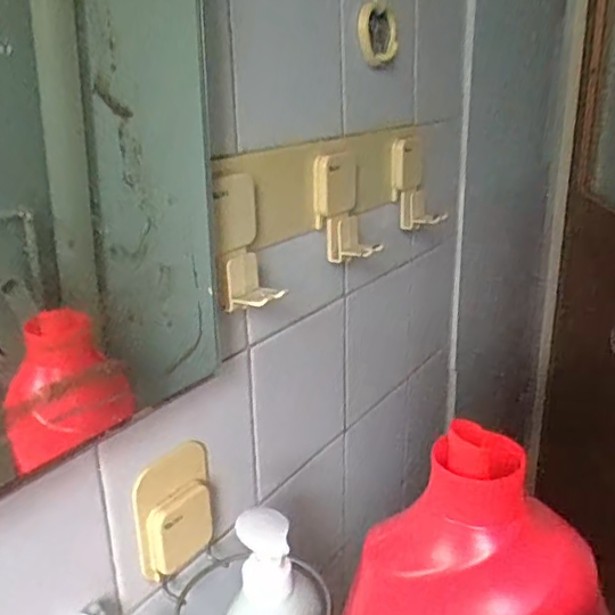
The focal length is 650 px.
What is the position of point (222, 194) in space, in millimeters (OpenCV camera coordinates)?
(-58, -77, 441)

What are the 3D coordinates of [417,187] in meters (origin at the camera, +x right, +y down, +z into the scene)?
(0.119, -0.131, 0.706)

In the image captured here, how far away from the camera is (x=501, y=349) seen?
116.4 centimetres

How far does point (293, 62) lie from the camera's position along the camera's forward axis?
2.032 ft

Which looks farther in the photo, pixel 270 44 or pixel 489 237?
pixel 489 237

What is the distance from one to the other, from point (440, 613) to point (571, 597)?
0.242 feet

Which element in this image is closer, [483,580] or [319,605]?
[483,580]

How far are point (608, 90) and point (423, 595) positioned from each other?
17.80 inches

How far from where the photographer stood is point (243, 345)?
1.710 feet

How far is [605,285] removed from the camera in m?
0.995

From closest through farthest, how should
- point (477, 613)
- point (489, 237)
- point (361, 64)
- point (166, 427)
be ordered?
point (477, 613)
point (166, 427)
point (361, 64)
point (489, 237)

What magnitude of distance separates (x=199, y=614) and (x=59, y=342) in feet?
0.818

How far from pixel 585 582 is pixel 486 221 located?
1.844ft

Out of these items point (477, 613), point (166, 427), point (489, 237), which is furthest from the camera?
point (489, 237)

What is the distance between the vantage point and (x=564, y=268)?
3.275ft

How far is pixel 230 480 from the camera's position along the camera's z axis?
1.830ft

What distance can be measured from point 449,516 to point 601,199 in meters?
0.656

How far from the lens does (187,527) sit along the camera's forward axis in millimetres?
484

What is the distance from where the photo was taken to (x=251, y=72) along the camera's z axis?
0.676 meters

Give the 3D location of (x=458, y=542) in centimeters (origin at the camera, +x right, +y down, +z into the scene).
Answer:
(8.3, 13.0, 35.9)

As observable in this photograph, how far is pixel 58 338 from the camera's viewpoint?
548 millimetres

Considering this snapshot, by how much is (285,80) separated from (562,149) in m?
0.327

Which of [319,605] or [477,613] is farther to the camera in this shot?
[319,605]
